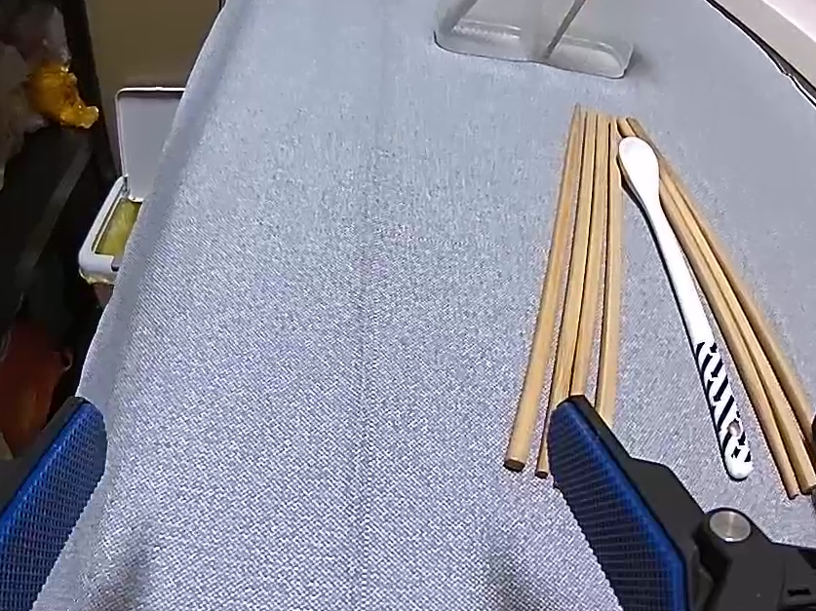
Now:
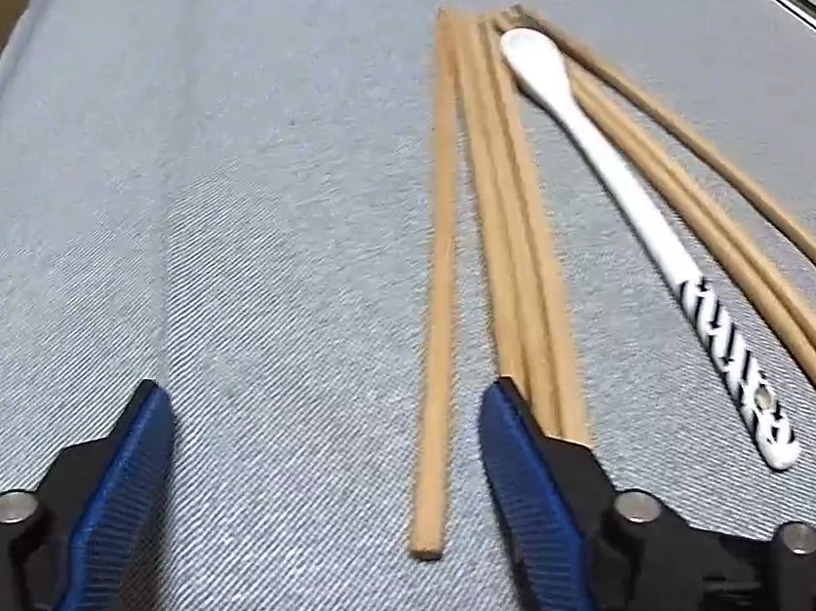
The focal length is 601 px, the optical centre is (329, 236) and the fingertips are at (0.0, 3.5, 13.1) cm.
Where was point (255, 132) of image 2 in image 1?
[430, 173]
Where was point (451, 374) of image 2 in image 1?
[541, 364]
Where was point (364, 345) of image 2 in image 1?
[489, 333]
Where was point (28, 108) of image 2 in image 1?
[244, 108]
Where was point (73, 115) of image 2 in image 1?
[284, 123]
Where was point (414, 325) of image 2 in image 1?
[522, 329]
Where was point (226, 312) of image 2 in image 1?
[404, 292]
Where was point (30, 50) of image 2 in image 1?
[240, 52]
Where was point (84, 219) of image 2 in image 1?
[301, 206]
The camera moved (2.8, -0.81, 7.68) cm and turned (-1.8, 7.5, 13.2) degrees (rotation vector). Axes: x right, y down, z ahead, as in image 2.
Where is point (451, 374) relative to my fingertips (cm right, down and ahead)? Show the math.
Match in image 1: (541, 364)
Lens distortion: small
Without the rotation = (541, 364) rotated by (1.8, -7.5, -13.2) degrees = (476, 299)
Disparity in y = 299 - 374 = -75 px
Pixels from centre = 299 - 236 = 63 px
Depth = (focal length · move down - pixels from centre · move ahead) / disparity = (601 · (-0.81) - 63 · 7.68) / (-75) = (-486.81 - 483.84) / (-75) = -970.65 / (-75) = 12.9 cm
Right of the camera ≈ 2.7 cm
Down from the camera ≈ 3.1 cm
Offset = (right, down, depth) - fingertips = (2.7, 3.1, 12.9) - (0.0, 3.5, 13.1) = (2.7, -0.4, -0.2) cm
Is that point where the fingertips would close? maybe
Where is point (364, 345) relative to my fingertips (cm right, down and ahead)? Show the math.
Match in image 1: (489, 333)
Lens distortion: small
Without the rotation = (489, 333) rotated by (1.8, -7.5, -13.2) degrees = (422, 283)
Disparity in y = 283 - 345 = -62 px
Pixels from centre = 283 - 236 = 47 px
Depth = (focal length · move down - pixels from centre · move ahead) / disparity = (601 · (-0.81) - 47 · 7.68) / (-62) = (-486.81 - 360.96) / (-62) = -847.77 / (-62) = 13.7 cm
Right of the camera = (x - centre x) · depth / focal length = (364 - 329) · 13.7 / 601 = 0.8 cm
Down from the camera = (y - centre y) · depth / focal length = (345 - 236) · 13.7 / 601 = 2.5 cm
Offset = (right, down, depth) - fingertips = (0.8, 2.5, 13.7) - (0.0, 3.5, 13.1) = (0.8, -1.0, 0.6) cm
Is that point where the fingertips would close? maybe
